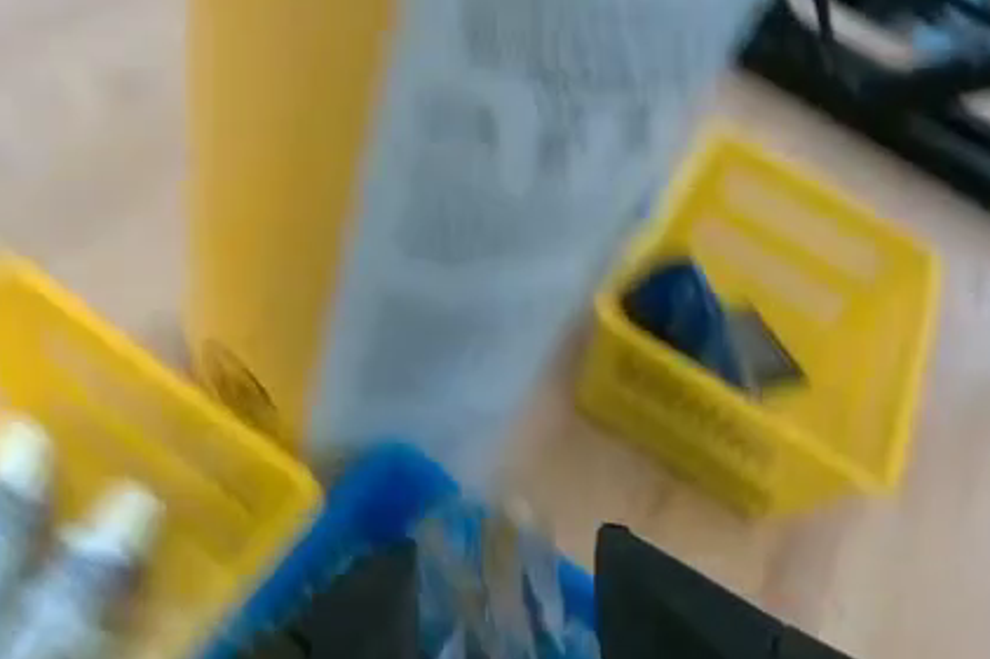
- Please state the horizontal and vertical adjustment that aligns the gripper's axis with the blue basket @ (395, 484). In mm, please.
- 20 mm to the left, 28 mm down
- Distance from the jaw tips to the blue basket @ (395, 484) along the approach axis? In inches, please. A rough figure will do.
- ~3 in
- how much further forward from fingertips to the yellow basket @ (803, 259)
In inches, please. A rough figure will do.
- ~10 in
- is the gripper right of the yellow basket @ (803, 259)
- nope
